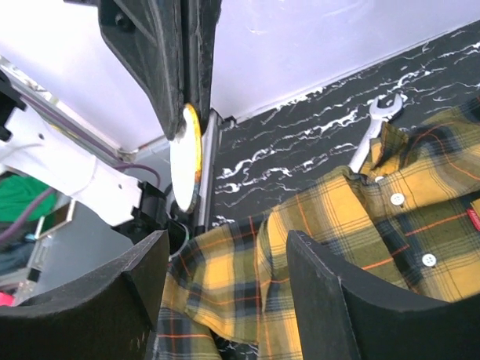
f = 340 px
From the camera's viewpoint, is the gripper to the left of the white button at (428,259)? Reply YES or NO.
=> YES
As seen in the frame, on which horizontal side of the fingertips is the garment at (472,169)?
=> right
